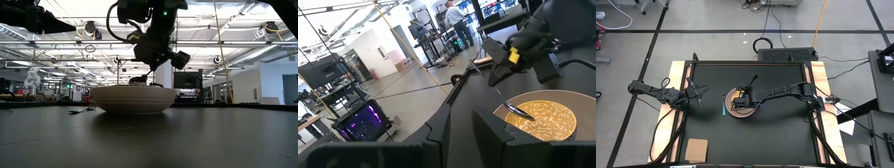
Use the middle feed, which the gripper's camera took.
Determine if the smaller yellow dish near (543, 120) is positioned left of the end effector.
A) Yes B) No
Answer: B
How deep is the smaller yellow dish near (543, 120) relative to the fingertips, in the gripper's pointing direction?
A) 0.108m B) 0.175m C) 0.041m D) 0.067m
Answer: B
